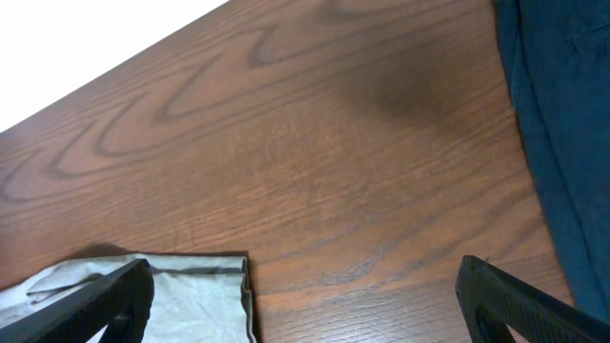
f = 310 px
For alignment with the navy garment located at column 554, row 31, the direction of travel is right.
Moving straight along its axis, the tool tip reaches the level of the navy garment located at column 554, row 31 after 18.5 centimeters.
